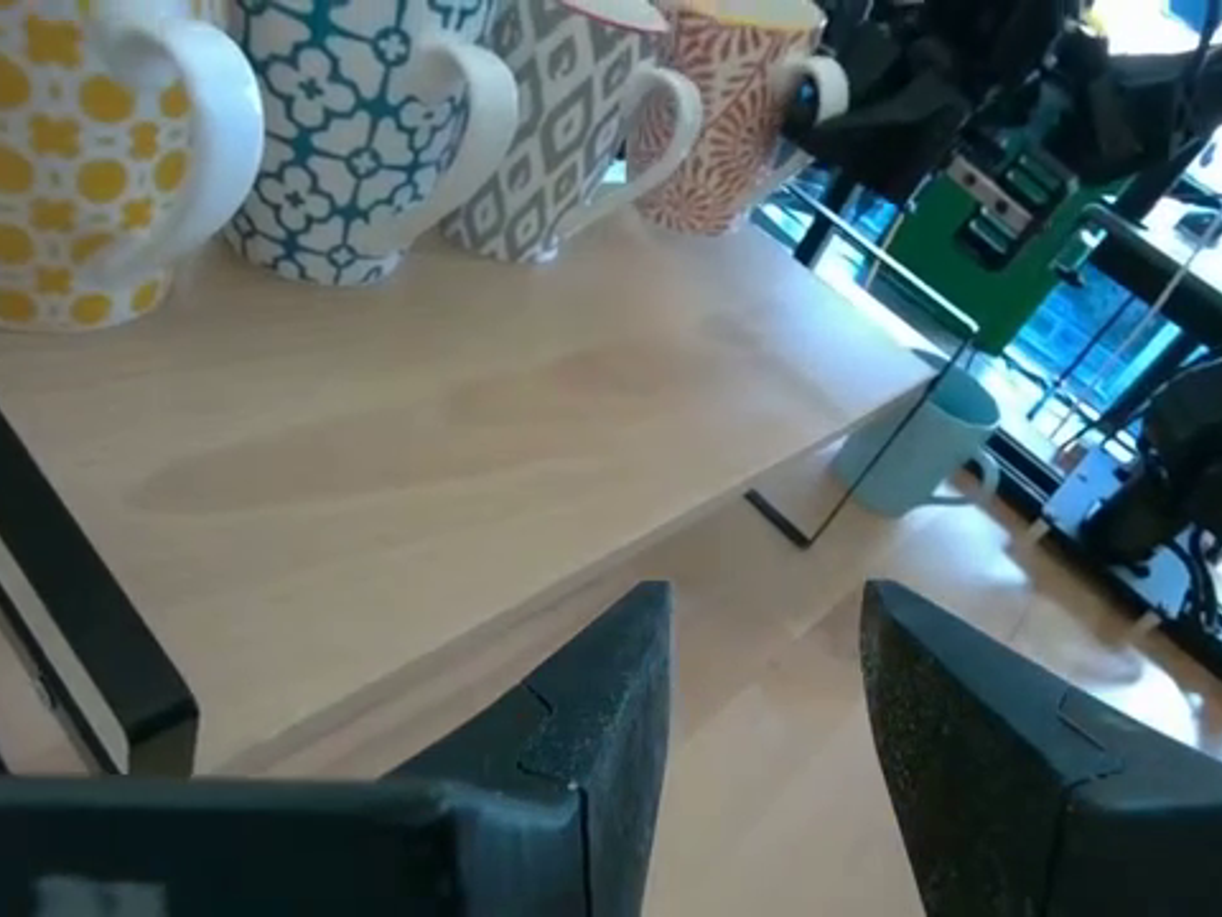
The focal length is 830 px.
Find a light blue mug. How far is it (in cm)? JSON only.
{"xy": [948, 431], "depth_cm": 54.8}
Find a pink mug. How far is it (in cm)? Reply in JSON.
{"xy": [739, 47], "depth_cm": 33.3}
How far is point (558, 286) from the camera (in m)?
0.35
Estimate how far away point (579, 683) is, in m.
0.07
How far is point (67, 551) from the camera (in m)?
0.15
